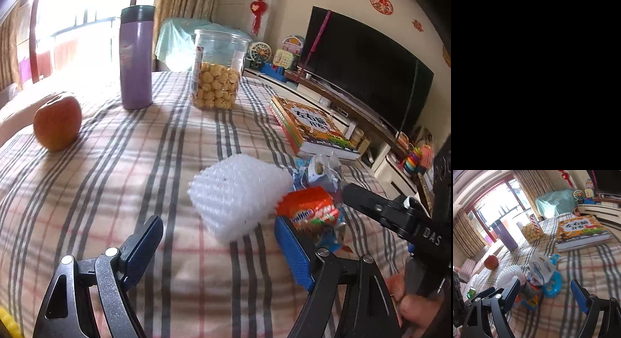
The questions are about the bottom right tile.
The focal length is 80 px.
camera depth of the foam sleeve at (509, 274): 17.6 cm
the white-blue wrapper at (543, 269) range from camera: 13.8 cm
lens-to-pixel (557, 307) distance: 11.2 cm
viewer distance to pixel (552, 253): 23.5 cm
true distance the foam sleeve at (509, 274) to the white-blue wrapper at (543, 269): 8.7 cm
lens-to-pixel (558, 228) distance: 28.1 cm
